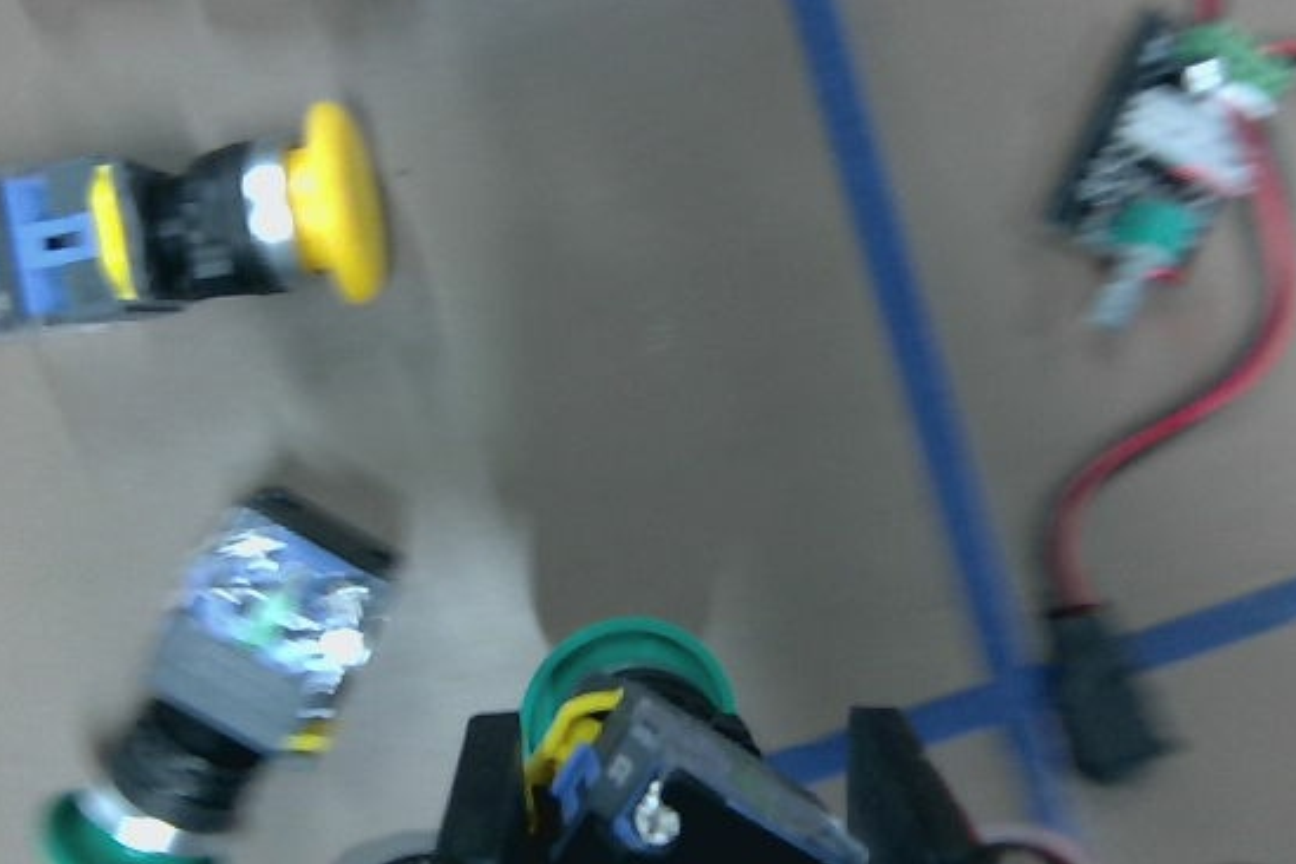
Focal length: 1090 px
- What's the camera depth reading for the black connector @ (1105, 716)?
- approximately 9.1 inches
- Quick one: is the black connector @ (1105, 716) under 0.3 inches wide?
- no
- How long do you think the black connector @ (1105, 716) is?
- approximately 1.4 inches
